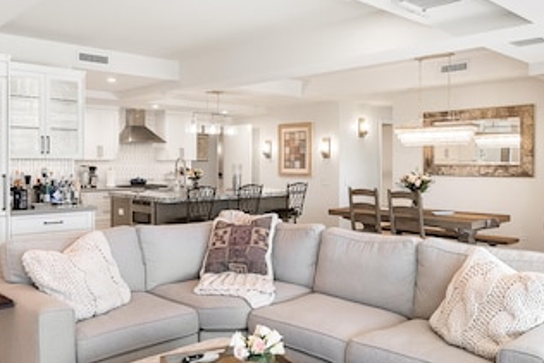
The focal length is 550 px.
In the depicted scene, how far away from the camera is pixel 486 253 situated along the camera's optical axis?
294cm

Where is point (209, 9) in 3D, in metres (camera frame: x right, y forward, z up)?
(-0.54, 4.59, 1.47)

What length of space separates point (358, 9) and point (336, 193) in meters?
5.02

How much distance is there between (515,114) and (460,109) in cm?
76

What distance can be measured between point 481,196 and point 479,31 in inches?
146

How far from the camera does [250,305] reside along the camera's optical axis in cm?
348

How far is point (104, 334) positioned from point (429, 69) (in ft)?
17.6

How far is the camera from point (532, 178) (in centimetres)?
692

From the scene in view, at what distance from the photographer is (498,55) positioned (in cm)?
630

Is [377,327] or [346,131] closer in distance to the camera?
[377,327]

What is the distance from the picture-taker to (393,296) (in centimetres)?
335

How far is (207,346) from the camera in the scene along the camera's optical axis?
2.72m

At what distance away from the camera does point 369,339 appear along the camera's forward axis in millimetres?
2779

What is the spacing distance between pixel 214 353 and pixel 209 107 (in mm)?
7679

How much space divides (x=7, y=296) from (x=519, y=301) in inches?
104

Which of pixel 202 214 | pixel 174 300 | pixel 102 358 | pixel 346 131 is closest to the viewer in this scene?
pixel 102 358

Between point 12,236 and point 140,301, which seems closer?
point 140,301

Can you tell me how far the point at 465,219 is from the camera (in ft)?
18.7

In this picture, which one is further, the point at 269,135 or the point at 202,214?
the point at 269,135

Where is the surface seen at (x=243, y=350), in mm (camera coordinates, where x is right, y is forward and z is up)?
(-112, 2173, -654)

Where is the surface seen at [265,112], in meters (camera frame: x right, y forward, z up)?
(-0.12, 10.65, 1.36)

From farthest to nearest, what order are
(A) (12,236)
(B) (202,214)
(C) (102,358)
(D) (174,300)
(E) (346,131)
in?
(E) (346,131)
(B) (202,214)
(A) (12,236)
(D) (174,300)
(C) (102,358)

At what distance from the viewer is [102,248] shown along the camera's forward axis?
11.5 feet
